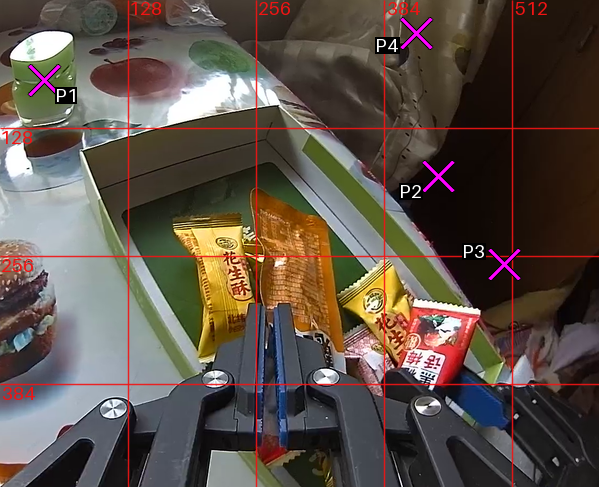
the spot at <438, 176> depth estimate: 32.5 inches.
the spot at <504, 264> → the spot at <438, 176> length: 12.4 inches.
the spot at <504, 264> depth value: 31.4 inches.
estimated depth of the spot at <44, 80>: 6.1 inches.
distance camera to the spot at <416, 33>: 17.7 inches.
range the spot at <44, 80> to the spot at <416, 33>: 21.3 inches.
